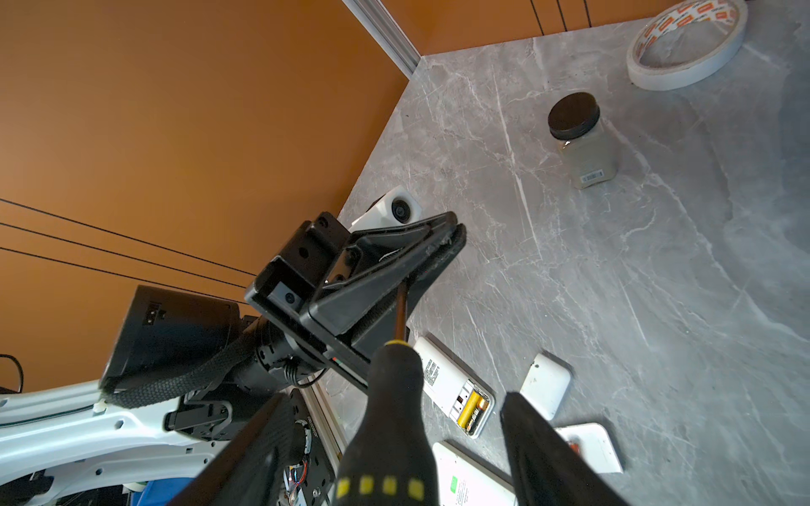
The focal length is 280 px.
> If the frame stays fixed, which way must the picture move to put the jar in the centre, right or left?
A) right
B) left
B)
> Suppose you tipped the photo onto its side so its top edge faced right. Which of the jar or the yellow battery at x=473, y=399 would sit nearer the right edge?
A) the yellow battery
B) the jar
B)
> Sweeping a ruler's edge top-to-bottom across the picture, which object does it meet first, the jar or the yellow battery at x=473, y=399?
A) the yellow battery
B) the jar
B)
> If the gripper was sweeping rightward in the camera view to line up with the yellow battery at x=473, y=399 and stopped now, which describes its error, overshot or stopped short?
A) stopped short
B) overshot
A)
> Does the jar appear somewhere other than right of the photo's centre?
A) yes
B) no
B)
